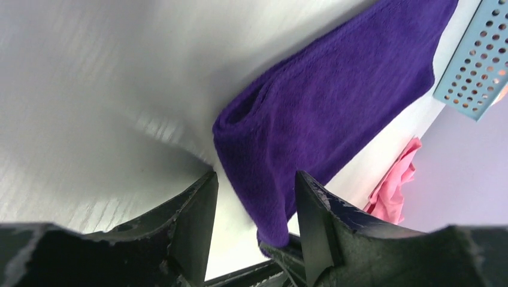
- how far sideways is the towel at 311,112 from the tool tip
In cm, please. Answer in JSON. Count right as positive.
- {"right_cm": 3.6}
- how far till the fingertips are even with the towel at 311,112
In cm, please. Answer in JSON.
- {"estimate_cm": 4.1}
